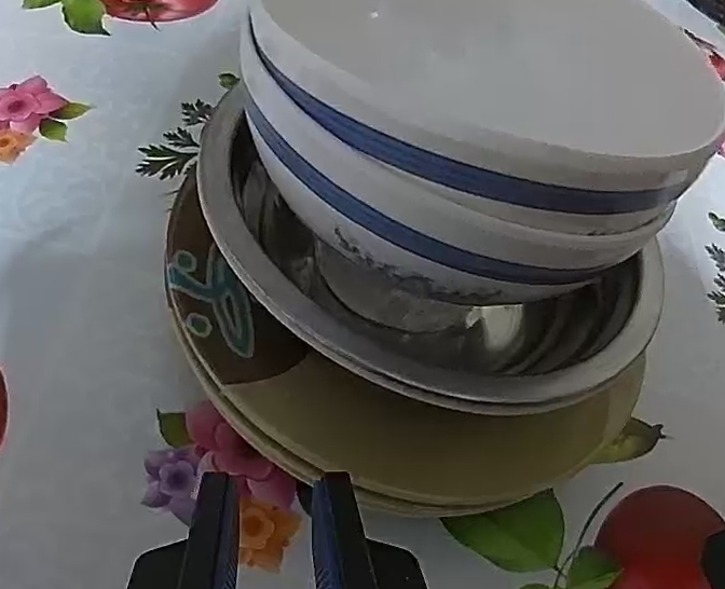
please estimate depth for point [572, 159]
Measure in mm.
104 mm
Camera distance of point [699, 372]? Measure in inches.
9.4 in
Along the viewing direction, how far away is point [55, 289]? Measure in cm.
19.6 cm
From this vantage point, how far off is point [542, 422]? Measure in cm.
17.0 cm
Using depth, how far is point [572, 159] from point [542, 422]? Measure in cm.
8.7 cm
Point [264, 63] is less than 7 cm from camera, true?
no
